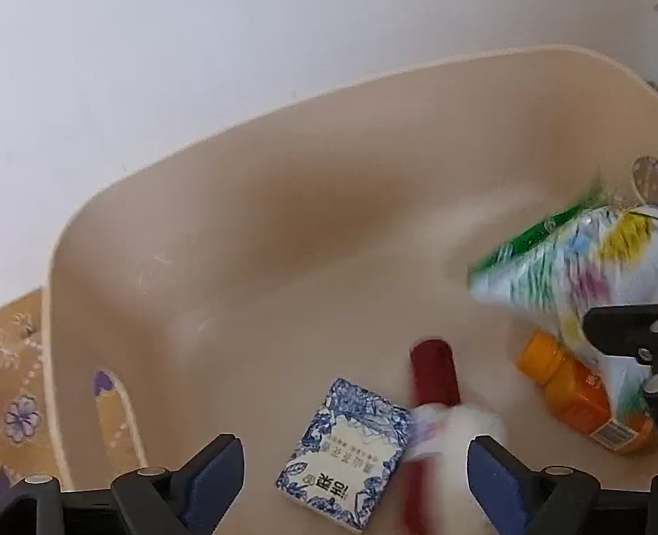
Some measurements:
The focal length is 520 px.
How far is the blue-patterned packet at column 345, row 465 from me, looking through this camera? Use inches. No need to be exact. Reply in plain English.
8 inches, roughly.
